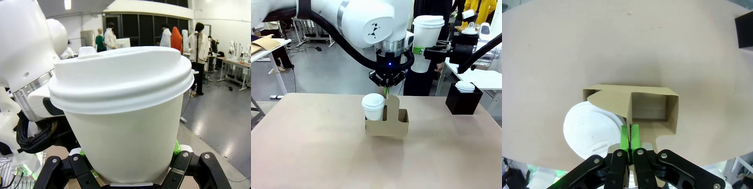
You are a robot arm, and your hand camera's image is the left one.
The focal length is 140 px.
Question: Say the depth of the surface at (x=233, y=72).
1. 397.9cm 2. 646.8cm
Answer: 1

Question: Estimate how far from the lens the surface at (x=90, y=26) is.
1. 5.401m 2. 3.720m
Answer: 1

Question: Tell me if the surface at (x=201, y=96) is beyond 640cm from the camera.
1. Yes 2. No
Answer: 2

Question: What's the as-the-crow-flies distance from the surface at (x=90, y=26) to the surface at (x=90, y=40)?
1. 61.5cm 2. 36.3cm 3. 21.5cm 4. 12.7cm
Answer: 1

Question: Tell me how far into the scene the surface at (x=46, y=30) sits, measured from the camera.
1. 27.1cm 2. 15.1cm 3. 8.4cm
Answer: 2

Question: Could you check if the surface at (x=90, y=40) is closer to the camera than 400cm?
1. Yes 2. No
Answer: 2

